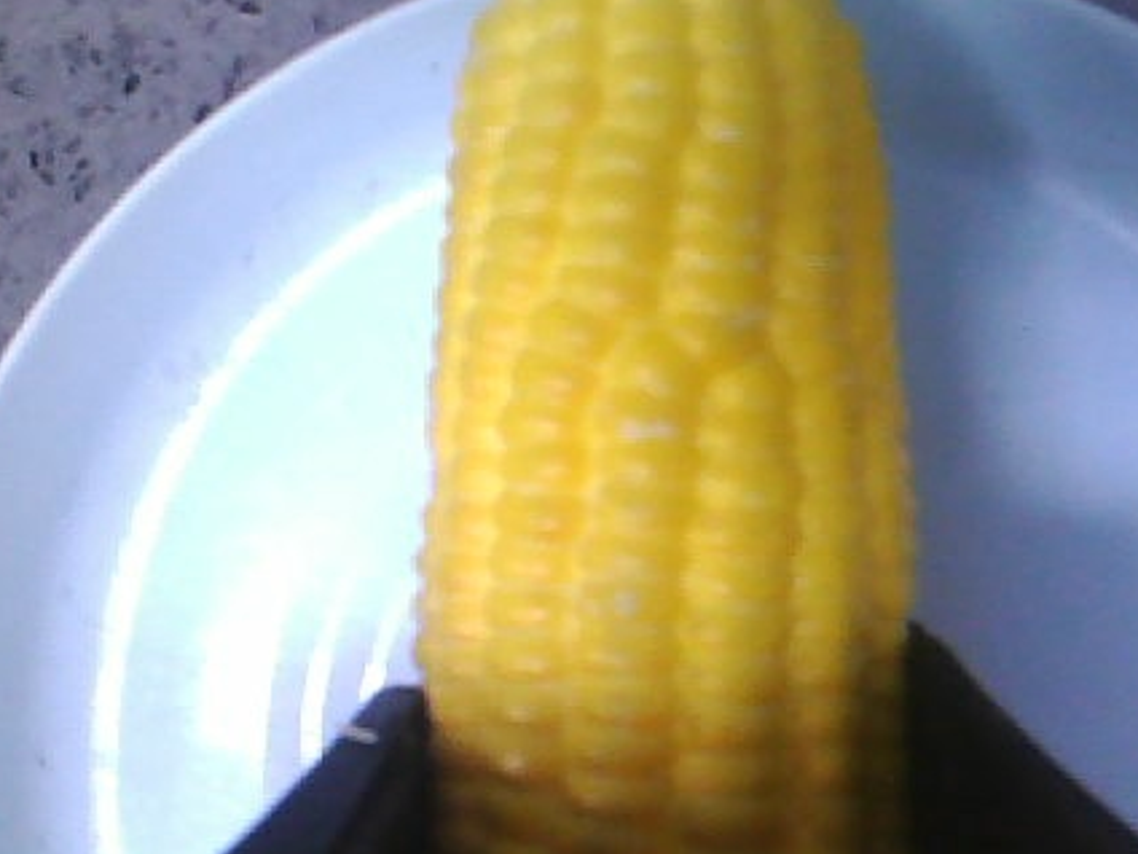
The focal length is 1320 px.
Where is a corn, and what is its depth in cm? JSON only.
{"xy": [666, 562], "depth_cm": 9.9}
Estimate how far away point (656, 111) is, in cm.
10.8
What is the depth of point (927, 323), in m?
0.154
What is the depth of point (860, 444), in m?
0.108
